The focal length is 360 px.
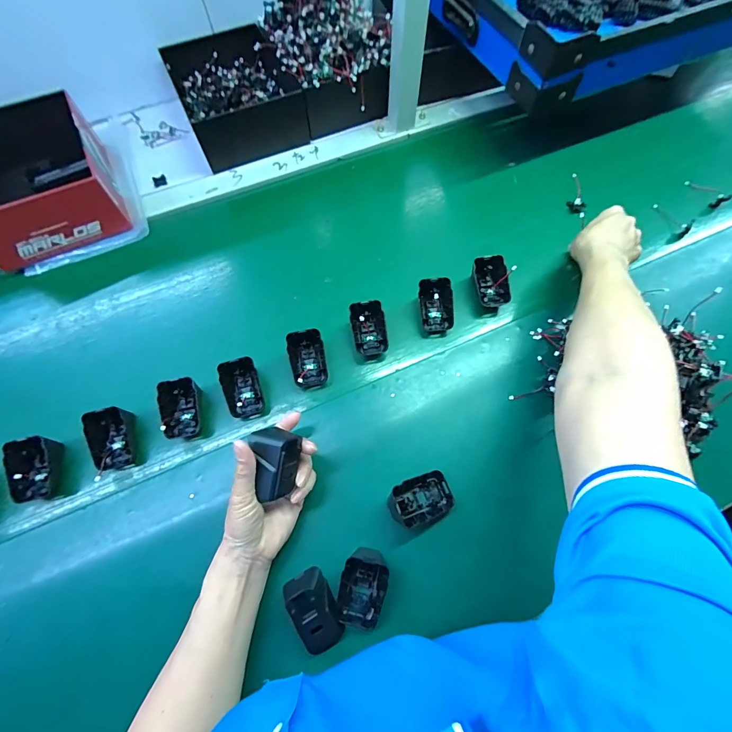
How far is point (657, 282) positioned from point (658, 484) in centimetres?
44.2

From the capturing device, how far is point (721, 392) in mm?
386

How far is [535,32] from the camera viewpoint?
46.4 centimetres

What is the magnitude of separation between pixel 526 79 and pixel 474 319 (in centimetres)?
35.7

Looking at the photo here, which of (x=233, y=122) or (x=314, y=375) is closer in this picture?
(x=314, y=375)

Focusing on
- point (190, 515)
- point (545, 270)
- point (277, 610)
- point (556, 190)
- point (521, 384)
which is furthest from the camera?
point (556, 190)

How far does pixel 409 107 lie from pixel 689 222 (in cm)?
48.0

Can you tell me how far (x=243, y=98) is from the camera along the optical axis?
0.658 metres

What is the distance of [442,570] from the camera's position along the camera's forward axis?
37.2cm

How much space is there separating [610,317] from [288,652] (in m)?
0.437

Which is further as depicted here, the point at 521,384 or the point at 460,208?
the point at 460,208

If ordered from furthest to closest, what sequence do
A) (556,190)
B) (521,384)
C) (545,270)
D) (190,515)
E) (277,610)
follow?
(556,190), (545,270), (521,384), (190,515), (277,610)

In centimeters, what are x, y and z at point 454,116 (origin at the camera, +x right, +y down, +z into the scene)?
(16.4, -46.3, 65.9)

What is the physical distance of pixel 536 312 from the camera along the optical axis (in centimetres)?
48.7

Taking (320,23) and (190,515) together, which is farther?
(320,23)

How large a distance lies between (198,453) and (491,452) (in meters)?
0.350

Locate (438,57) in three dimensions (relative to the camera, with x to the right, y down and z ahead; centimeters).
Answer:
(15.4, -65.2, 75.3)

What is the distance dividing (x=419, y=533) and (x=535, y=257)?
0.436 meters

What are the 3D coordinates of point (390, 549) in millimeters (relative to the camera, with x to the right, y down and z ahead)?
(27, 202, 392)

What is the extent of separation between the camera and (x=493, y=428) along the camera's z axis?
43.8 cm

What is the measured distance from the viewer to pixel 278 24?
600mm

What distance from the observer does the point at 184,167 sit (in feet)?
2.002

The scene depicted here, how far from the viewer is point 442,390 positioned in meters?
0.454
